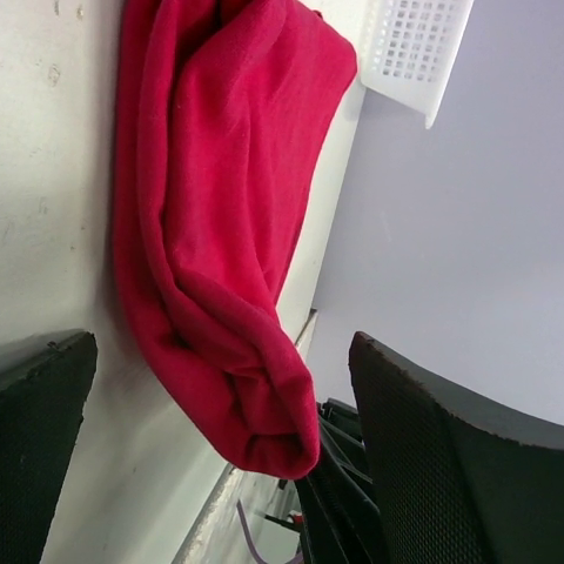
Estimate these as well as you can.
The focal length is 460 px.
Q1. find the forward offset of the red cloth located at 233,85 from the fingertips along the gripper's pointing direction
Measure in centimetres. A rough figure will do. Say it as you would aloud.
A1. five centimetres

Q2. Does the direction the gripper faces take it within 3 centimetres of the red cloth located at 233,85? Answer yes or no.
A2. no

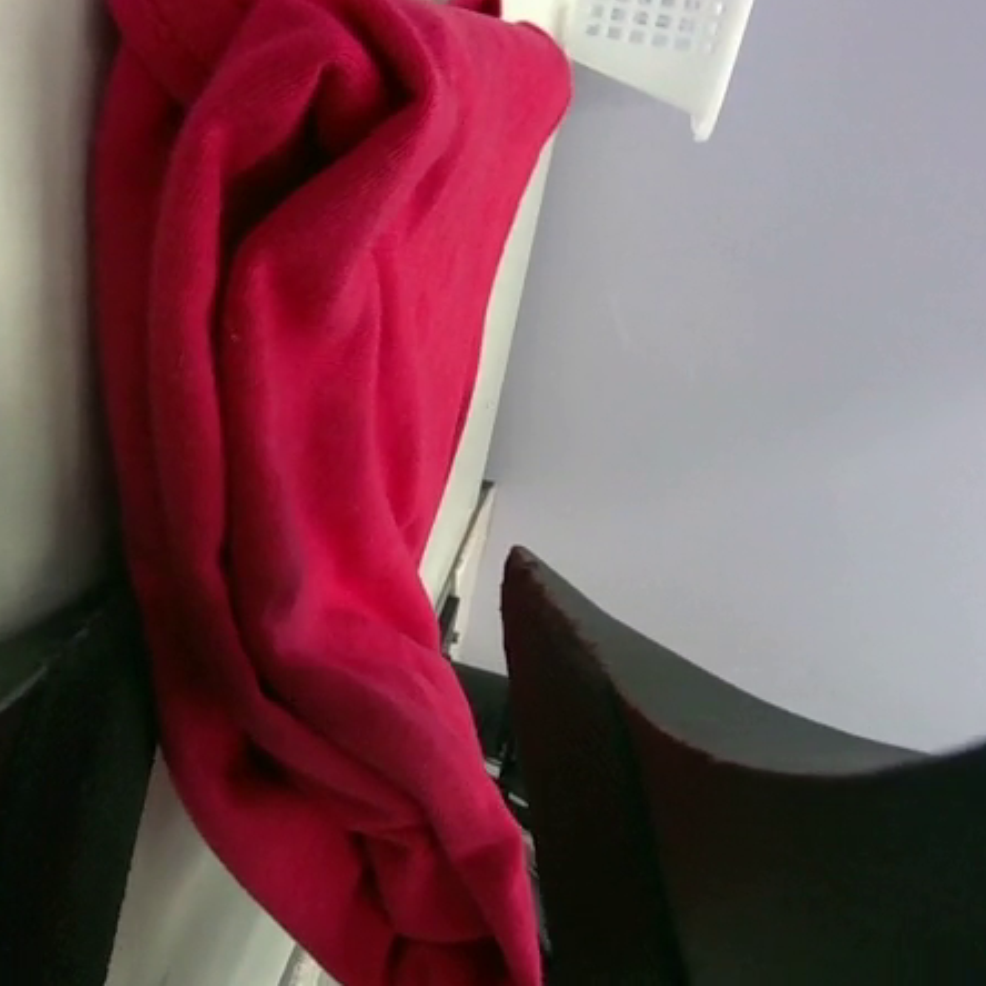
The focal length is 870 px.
Q3. Does the direction the gripper faces take it within 4 centimetres of the red cloth located at 320,141? Answer yes or no.
A3. no

